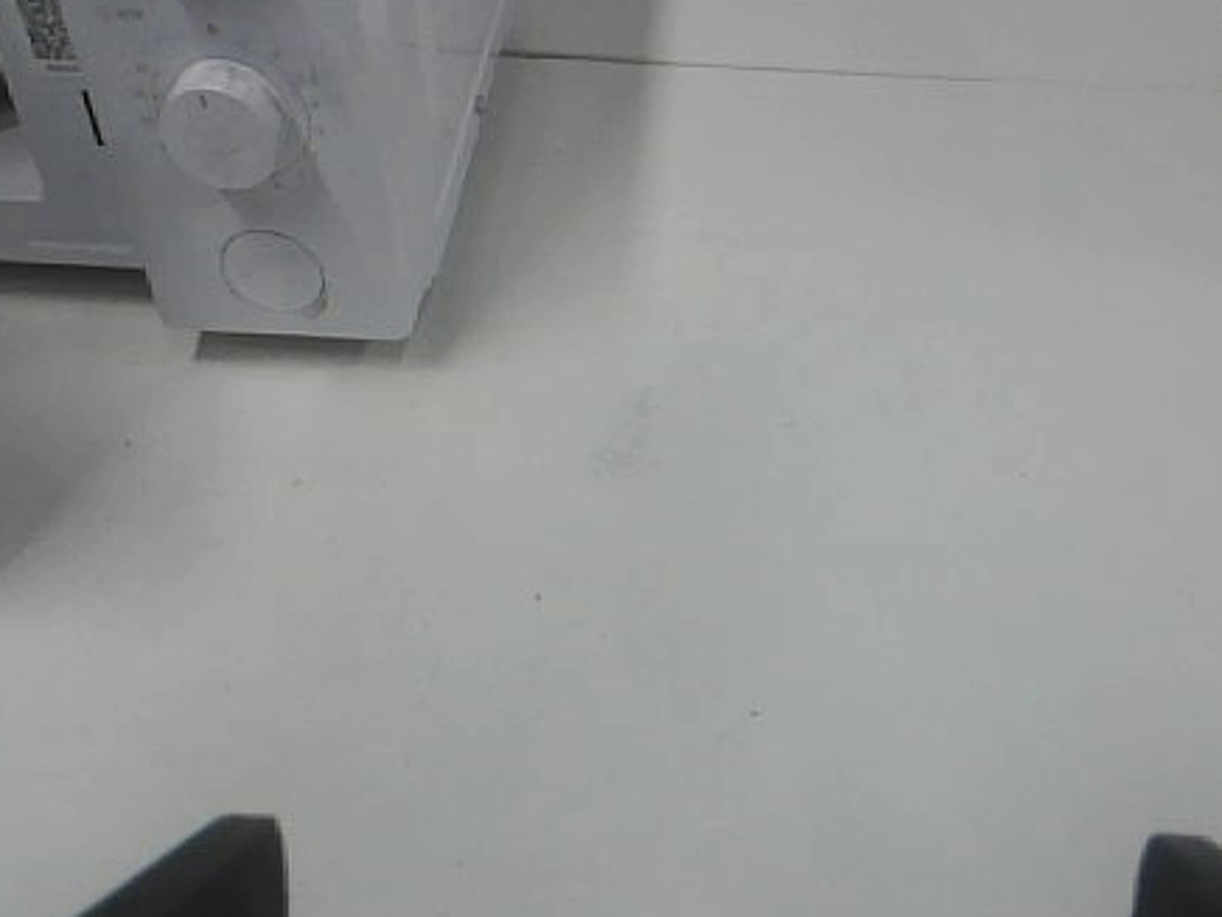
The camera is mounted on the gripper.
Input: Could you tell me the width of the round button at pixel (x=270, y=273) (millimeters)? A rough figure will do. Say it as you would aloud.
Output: Thirty-five millimetres.
